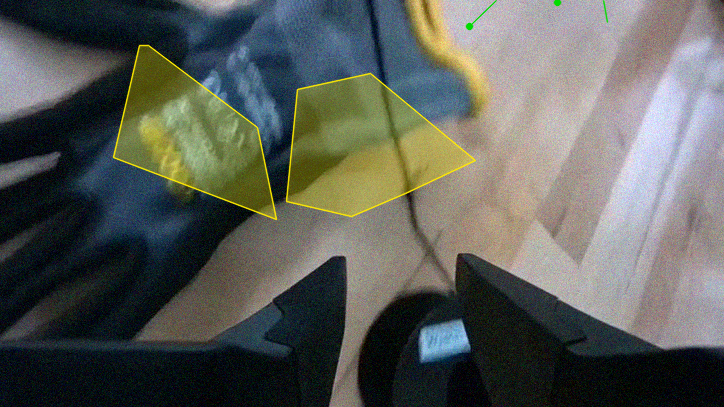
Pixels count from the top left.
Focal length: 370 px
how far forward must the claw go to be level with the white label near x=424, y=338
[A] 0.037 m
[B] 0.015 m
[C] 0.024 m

A

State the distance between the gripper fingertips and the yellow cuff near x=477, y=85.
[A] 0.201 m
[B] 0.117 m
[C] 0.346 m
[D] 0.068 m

D

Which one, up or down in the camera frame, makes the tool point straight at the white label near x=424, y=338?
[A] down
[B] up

A

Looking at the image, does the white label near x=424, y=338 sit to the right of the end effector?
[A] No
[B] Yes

B

